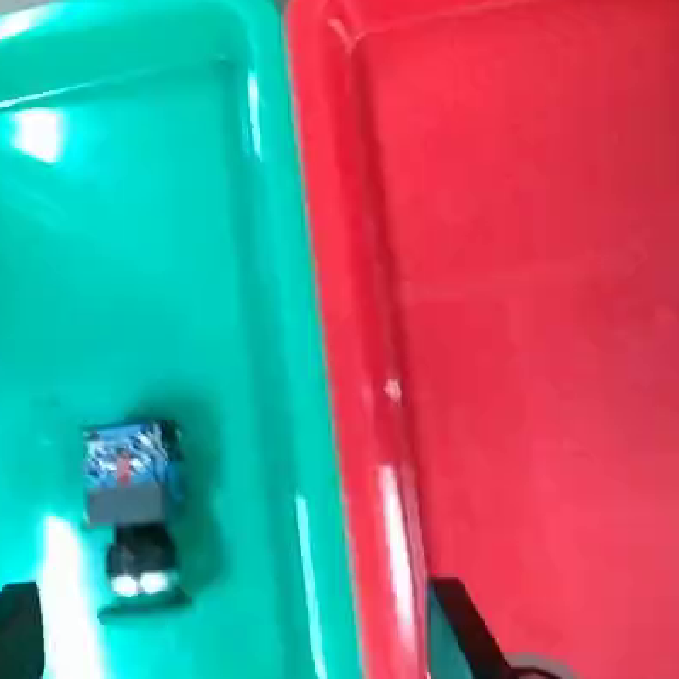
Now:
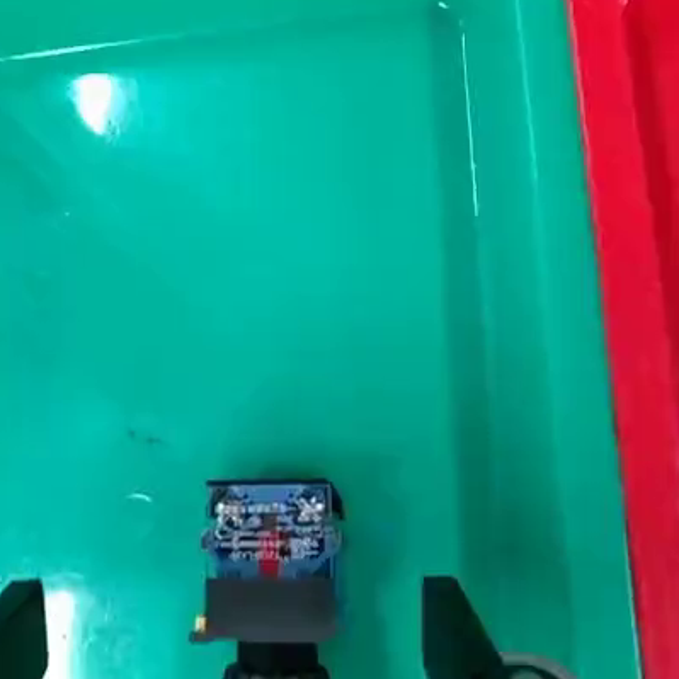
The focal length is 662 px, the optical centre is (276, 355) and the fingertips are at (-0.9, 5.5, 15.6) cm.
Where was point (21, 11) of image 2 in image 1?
out of view
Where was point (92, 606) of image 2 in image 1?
[28, 519]
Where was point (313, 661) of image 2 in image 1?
[162, 531]
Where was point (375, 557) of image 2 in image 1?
[202, 460]
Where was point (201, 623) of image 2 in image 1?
[87, 519]
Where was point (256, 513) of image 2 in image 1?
[112, 446]
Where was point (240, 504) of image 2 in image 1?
[103, 442]
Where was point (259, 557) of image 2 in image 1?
[117, 474]
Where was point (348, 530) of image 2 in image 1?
[182, 446]
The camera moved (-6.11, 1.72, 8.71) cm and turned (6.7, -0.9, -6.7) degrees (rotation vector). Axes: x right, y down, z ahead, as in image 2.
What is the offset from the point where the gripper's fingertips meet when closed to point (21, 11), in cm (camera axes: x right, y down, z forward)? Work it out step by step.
In image 1: out of view, so can't triangulate
Depth ≈ 23.1 cm
Right of the camera ≈ -9.0 cm
Down from the camera ≈ -12.2 cm
Offset = (right, down, depth) - fingertips = (-9.0, -12.2, 23.1) - (-0.9, 5.5, 15.6) = (-8.1, -17.7, 7.5) cm
Between the fingers? no
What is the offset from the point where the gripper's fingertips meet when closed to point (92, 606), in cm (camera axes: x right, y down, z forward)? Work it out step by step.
In image 1: (28, 519)
Lens distortion: small
Without the rotation = (28, 519) rotated by (-6.7, 0.9, 6.7) degrees = (9, 572)
Shift in x = 9 - 92 = -83 px
Pixels from centre = 9 - 276 = -267 px
Depth = (focal length * move right - pixels from centre * move ahead) / shift = (662 * (-6.11) - (-267) * 8.71) / (-83) = (-4044.82 - (-2325.57)) / (-83) = -1719.25 / (-83) = 20.7 cm
Right of the camera = (x - centre x) * depth / focal length = (92 - 276) * 20.7 / 662 = -5.8 cm
Down from the camera = (y - centre y) * depth / focal length = (606 - 355) * 20.7 / 662 = 7.8 cm
Offset = (right, down, depth) - fingertips = (-5.8, 7.8, 20.7) - (-0.9, 5.5, 15.6) = (-4.9, 2.3, 5.1) cm
Between the fingers? no
